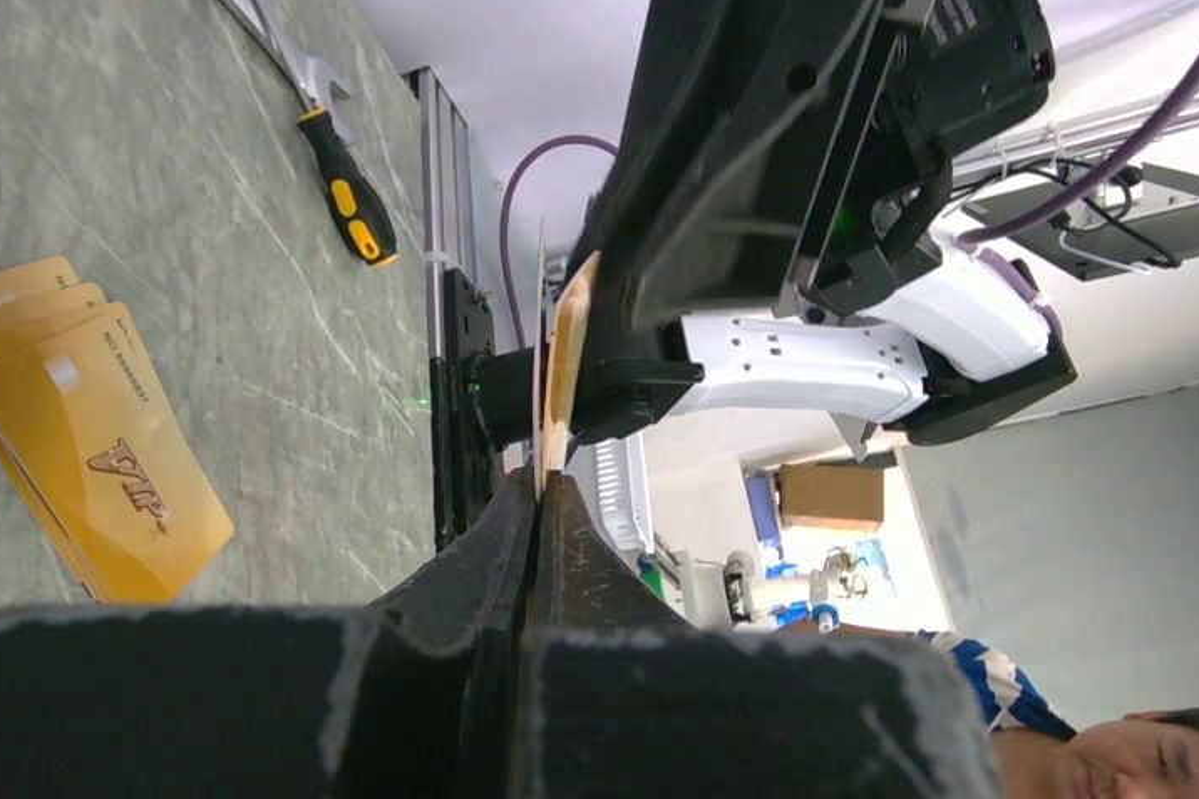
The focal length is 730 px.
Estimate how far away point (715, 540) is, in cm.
250.8
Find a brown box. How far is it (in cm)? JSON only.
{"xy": [831, 496], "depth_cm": 251.4}
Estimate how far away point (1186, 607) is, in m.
2.308
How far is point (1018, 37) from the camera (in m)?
0.244
